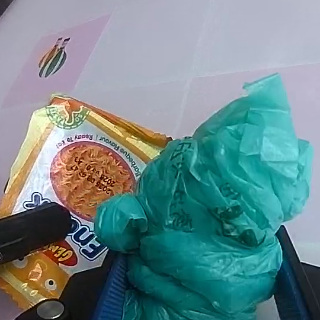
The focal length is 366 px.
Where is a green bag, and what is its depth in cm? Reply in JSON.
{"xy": [214, 187], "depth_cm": 8.5}
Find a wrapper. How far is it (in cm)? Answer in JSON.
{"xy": [77, 167], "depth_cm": 16.3}
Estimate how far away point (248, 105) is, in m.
0.095
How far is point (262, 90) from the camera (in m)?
0.097
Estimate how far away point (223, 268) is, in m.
0.085
